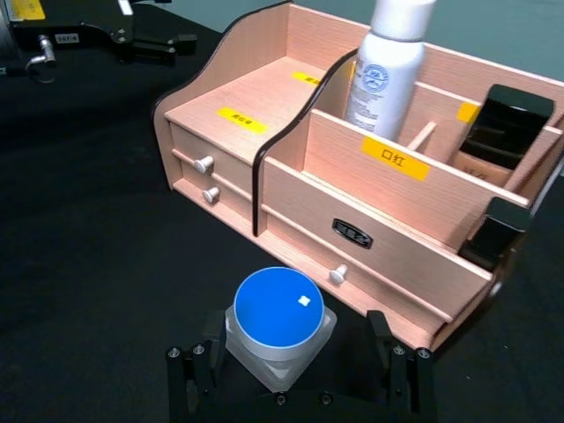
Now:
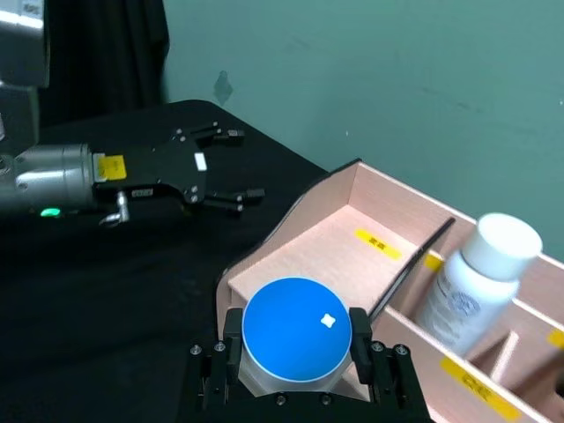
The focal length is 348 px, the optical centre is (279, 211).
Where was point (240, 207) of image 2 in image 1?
[172, 49]
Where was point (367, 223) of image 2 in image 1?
[303, 68]
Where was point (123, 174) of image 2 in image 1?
[42, 16]
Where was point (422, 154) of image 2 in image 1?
[361, 13]
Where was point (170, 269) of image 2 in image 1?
[118, 140]
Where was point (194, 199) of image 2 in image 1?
[122, 40]
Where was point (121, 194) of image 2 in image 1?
[43, 37]
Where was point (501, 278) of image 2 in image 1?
[406, 37]
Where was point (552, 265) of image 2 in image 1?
[465, 61]
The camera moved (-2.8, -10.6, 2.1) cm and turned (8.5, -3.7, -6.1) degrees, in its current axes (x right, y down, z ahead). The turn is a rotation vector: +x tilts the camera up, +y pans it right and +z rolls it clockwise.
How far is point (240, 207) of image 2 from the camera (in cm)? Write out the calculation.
Match in image 1: (172, 49)
Lens distortion: small
Corrected for the turn = (172, 49) rotated by (-8.5, 3.7, 6.1) degrees = (215, 102)
Shift in y = 102 - 207 = -105 px
Pixels from centre = 102 - 211 = -109 px
Depth = (focal length × move down - pixels from centre × move ahead) / shift = (348 × (-10.6) - (-109) × 2.1) / (-105) = (-3688.8 - (-228.9)) / (-105) = -3459.9 / (-105) = 33.0 cm
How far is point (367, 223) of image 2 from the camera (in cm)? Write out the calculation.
Match in image 1: (303, 68)
Lens distortion: small
Corrected for the turn = (303, 68) rotated by (-8.5, 3.7, 6.1) degrees = (336, 129)
Shift in y = 129 - 223 = -94 px
Pixels from centre = 129 - 211 = -82 px
Depth = (focal length × move down - pixels from centre × move ahead) / shift = (348 × (-10.6) - (-82) × 2.1) / (-94) = (-3688.8 - (-172.2)) / (-94) = -3516.6 / (-94) = 37.4 cm
